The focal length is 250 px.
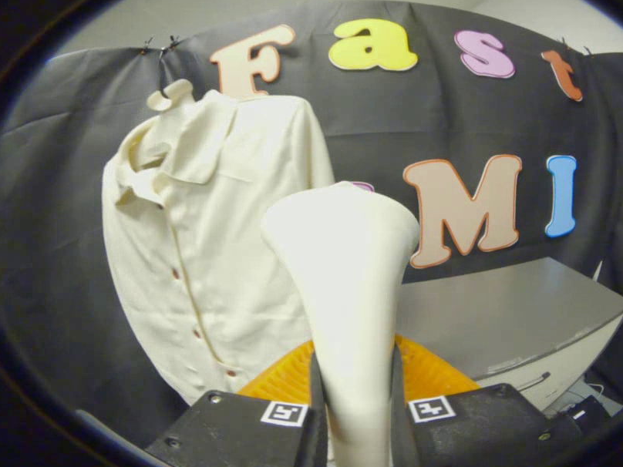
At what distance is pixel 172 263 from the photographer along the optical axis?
0.956ft

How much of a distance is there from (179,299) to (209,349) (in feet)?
0.284

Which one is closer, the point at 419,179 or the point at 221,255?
the point at 221,255

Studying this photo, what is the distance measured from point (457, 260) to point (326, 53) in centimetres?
72.6

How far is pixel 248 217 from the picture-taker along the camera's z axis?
0.255 meters

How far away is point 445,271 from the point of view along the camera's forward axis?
23.37 inches

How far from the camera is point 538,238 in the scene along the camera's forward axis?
1.716 feet

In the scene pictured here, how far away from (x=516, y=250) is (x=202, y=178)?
771 millimetres

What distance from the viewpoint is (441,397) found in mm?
60

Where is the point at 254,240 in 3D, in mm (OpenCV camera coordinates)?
(-60, 8, 257)

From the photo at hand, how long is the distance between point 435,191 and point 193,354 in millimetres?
617

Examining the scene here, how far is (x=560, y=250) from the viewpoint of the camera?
51.6 cm

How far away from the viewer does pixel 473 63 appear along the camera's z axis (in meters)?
0.427

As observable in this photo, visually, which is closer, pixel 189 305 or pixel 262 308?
pixel 262 308

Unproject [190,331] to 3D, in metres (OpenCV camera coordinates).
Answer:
(-0.179, 0.155, 0.303)

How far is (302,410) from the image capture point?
6.5cm

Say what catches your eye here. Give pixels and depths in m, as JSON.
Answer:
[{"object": "square black-and-white marker", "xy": [284, 413], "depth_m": 0.063}]

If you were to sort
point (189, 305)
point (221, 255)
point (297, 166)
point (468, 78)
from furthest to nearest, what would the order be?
point (468, 78) > point (189, 305) > point (221, 255) > point (297, 166)
